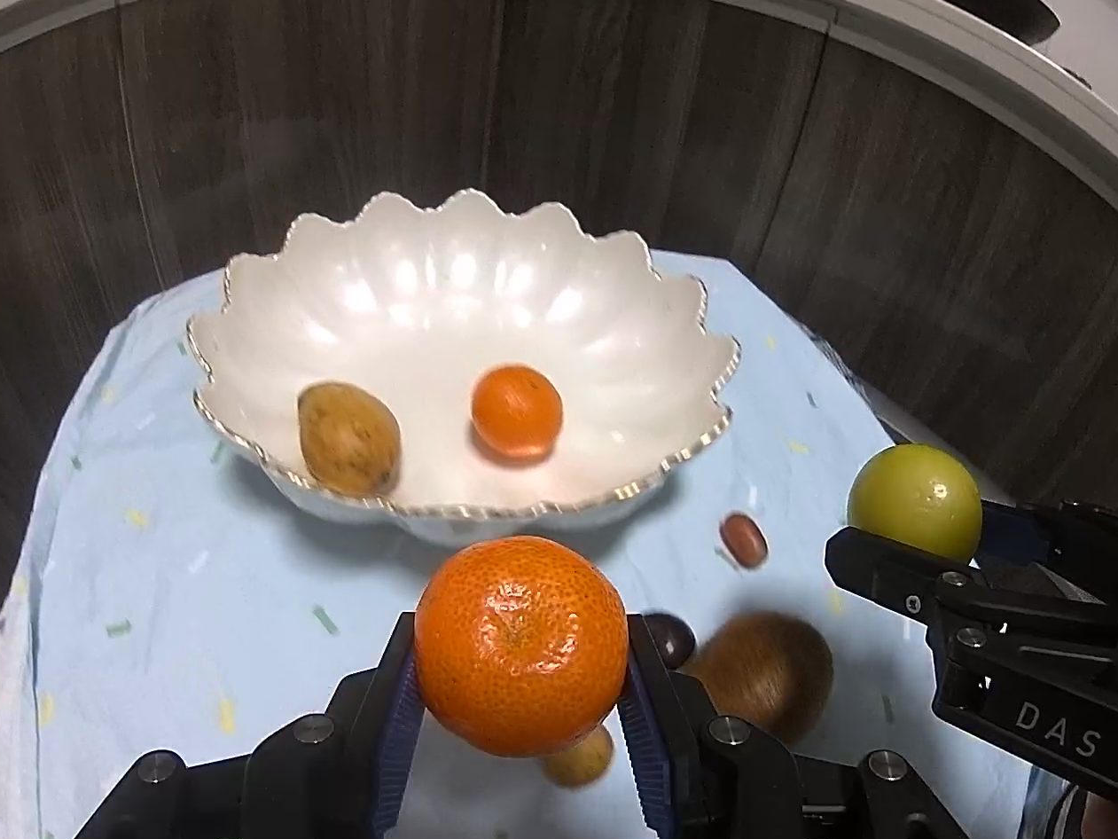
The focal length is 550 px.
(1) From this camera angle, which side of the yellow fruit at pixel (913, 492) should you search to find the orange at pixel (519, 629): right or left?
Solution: Left.
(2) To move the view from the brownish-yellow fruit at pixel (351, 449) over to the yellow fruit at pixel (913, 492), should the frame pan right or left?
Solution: Right.
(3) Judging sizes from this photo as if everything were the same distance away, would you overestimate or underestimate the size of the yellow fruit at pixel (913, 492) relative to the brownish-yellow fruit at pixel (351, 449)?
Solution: Overestimate.
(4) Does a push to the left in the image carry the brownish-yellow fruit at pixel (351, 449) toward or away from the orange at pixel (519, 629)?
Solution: Away from.
